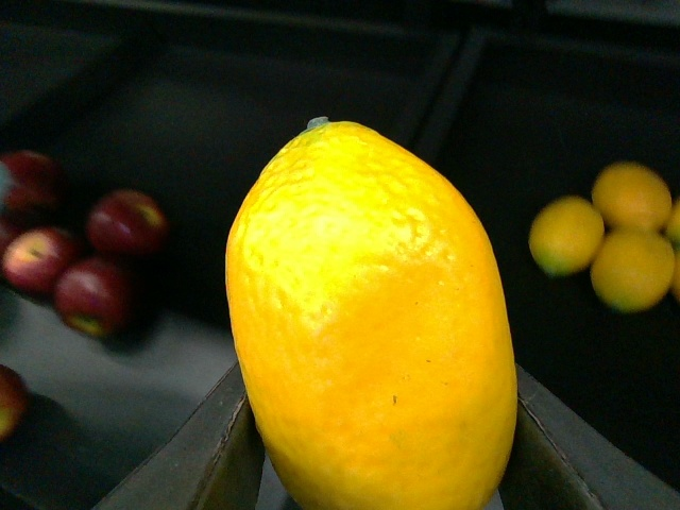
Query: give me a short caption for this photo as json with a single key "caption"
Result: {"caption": "a yellow fruit held in a gripper above dark trays of fruit"}
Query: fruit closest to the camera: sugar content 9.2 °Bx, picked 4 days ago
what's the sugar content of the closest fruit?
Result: 9.2 °bx
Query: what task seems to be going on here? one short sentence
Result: a gripper seems to be picking up or sorting fruit.
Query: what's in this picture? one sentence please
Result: a bright yellow, lemon-like fruit is held up close between dark gripper fingers, with some dark red fruits on the left and more yellow ones on the right in dark trays behind it.
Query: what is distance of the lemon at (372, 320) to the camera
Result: 0.064 m
